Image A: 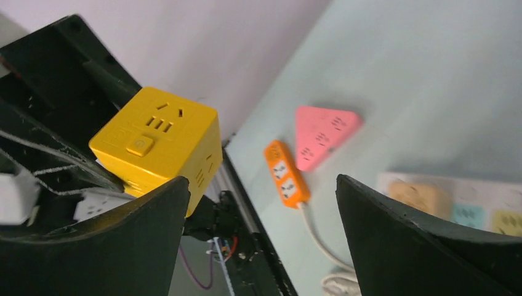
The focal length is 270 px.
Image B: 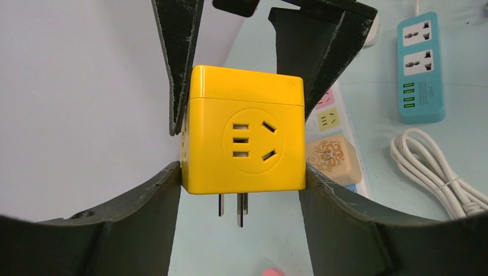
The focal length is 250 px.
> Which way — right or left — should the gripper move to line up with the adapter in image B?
right
